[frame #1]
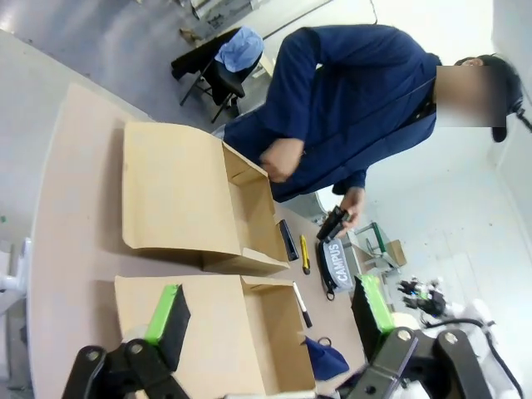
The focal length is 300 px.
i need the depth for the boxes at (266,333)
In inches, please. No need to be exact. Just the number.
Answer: 24
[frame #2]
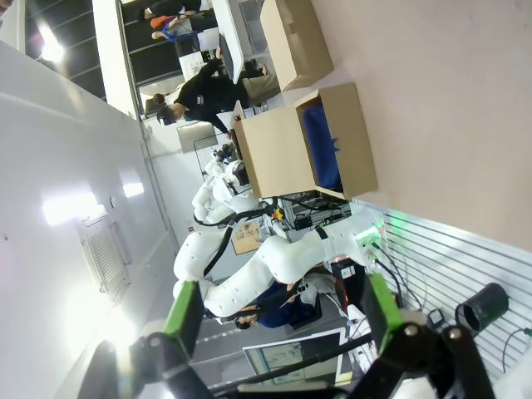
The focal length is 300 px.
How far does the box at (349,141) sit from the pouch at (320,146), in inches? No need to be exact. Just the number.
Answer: 5
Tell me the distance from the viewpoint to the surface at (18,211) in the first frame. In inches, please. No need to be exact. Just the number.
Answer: 33
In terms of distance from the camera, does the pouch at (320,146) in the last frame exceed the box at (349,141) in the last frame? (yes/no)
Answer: yes
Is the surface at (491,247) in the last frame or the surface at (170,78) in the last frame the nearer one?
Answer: surface at (491,247) in the last frame
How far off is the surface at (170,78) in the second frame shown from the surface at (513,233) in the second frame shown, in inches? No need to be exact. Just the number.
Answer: 240
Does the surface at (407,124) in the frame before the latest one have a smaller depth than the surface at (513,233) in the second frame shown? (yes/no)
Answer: no
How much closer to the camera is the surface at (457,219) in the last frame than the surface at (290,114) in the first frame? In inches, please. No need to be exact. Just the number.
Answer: 10
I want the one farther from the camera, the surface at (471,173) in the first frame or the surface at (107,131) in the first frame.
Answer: surface at (471,173) in the first frame
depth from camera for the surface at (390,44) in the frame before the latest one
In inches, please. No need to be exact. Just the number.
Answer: 24
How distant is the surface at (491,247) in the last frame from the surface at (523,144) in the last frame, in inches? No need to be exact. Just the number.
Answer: 13
